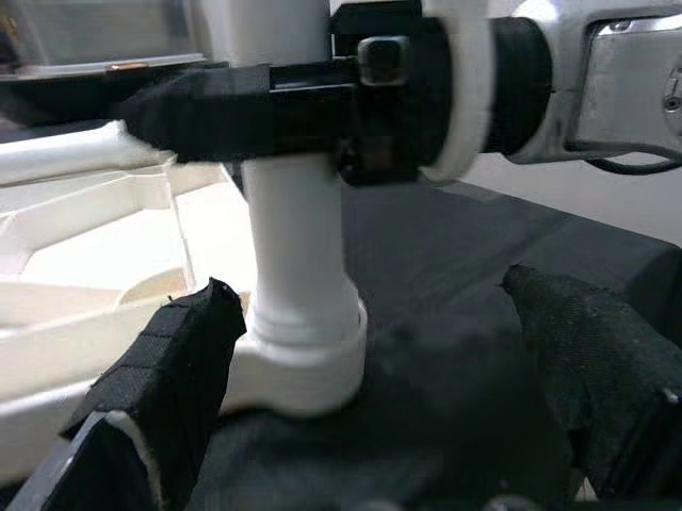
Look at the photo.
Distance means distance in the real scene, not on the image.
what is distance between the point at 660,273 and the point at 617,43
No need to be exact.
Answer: Around 24 centimetres.
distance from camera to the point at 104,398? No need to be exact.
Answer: The point at 104,398 sits about 6 centimetres away.
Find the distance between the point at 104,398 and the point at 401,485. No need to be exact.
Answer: Best guess: 14 centimetres.
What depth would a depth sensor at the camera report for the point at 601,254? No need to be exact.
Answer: 34 centimetres.
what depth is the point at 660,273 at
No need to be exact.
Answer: It's about 31 centimetres away.
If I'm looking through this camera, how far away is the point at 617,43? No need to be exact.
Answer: Its depth is about 14 centimetres.
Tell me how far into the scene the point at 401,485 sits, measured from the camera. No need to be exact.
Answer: That's 17 centimetres.
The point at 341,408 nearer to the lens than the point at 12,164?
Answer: yes
